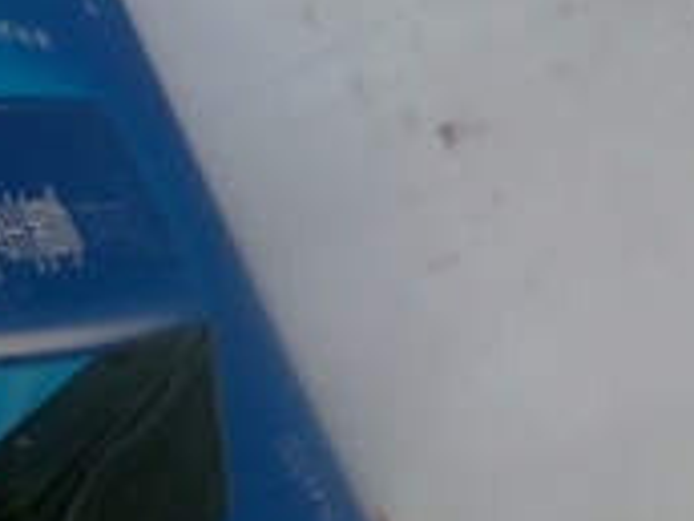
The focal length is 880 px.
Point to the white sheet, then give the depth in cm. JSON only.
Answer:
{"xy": [671, 329], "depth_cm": 26.7}

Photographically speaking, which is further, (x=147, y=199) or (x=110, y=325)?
(x=147, y=199)

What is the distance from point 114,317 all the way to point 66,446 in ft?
0.466

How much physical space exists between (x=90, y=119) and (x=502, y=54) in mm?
121

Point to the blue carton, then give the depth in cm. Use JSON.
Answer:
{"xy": [2, 212], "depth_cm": 19.5}

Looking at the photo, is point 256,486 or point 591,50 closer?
point 256,486

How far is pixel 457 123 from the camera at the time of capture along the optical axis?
0.278 m

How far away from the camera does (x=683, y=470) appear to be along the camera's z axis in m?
0.271

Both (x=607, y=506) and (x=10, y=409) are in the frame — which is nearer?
(x=10, y=409)

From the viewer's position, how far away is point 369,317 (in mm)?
292

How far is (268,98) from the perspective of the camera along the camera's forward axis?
29.2cm

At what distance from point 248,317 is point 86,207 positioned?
0.073 m

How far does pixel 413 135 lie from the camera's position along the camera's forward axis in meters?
0.282

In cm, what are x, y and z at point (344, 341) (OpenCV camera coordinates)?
(0.0, 2.7, 29.5)

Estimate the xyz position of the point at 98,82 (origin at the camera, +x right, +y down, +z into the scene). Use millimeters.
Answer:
(-68, -49, 260)

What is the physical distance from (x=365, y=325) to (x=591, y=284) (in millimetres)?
75

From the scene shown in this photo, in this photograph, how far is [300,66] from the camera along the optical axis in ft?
0.947

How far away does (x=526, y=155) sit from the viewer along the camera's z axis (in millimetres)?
273

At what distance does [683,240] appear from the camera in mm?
264
